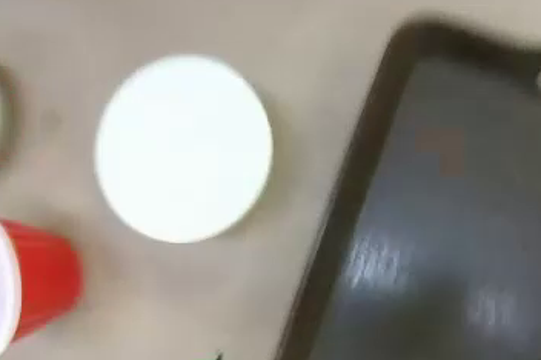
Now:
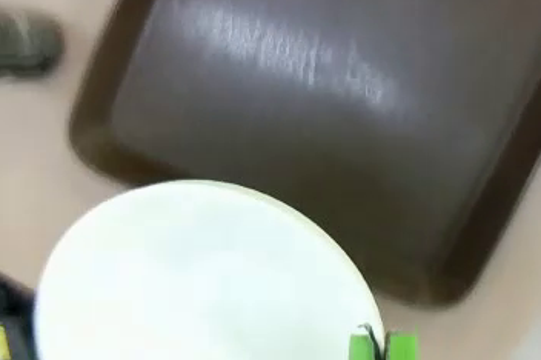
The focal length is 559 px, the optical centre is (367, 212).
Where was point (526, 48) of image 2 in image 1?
out of view
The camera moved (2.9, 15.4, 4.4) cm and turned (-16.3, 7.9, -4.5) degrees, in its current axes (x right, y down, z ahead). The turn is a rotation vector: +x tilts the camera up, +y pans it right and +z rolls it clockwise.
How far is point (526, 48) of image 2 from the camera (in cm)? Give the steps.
Same point in image 1: out of view, so can't triangulate
Estimated depth ~ 35.0 cm
